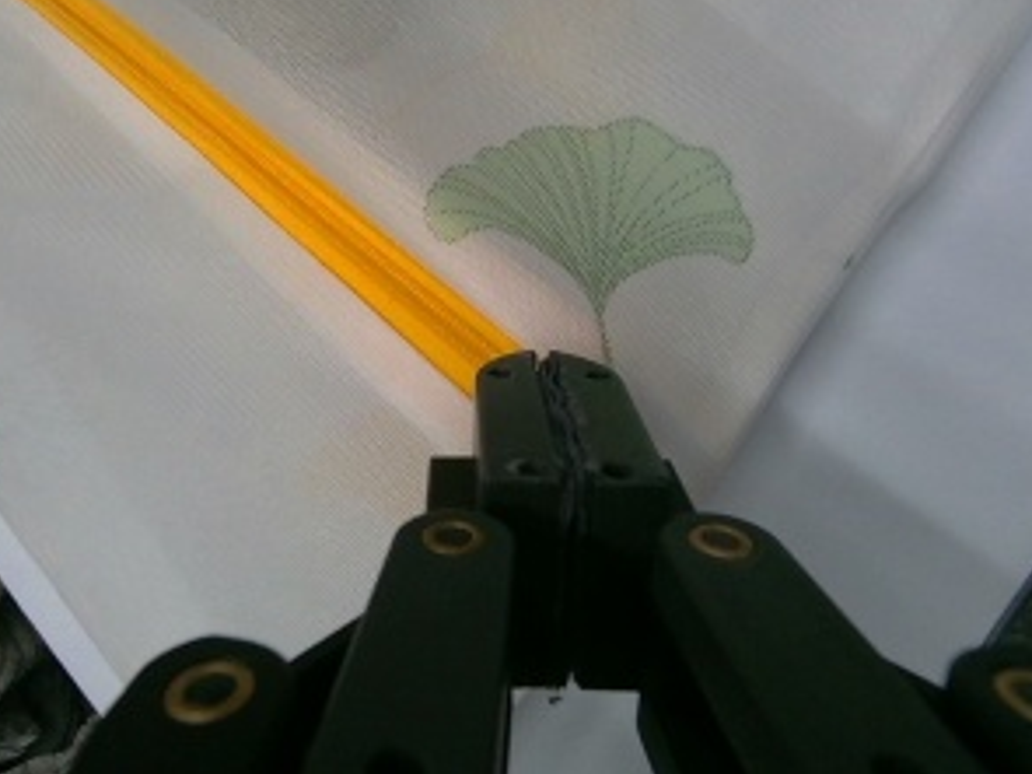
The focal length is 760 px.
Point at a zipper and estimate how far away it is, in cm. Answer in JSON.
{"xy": [432, 313], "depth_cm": 14.8}
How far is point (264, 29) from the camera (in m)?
0.181
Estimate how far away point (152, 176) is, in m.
0.180
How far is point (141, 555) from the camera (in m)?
0.154
